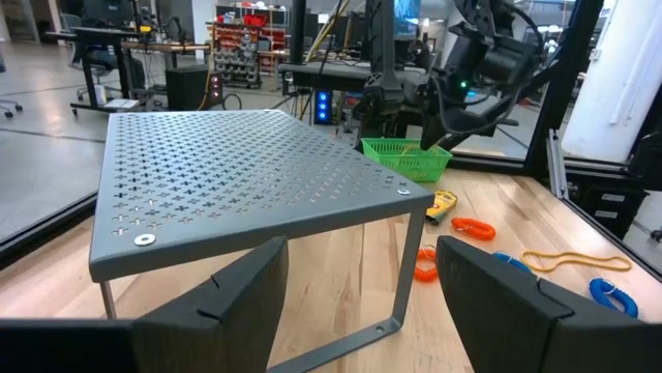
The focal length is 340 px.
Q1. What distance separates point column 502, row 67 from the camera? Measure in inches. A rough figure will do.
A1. I'd estimate 20in.

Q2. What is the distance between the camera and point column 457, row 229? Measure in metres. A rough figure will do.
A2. It's roughly 0.48m from the lens.

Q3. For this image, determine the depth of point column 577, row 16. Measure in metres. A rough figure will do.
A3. I'd say 0.60m.

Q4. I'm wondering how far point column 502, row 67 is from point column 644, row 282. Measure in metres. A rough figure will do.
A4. Around 0.34m.

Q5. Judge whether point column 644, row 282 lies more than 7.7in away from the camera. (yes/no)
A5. yes

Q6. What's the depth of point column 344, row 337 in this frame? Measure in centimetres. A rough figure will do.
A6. Depth: 29cm.

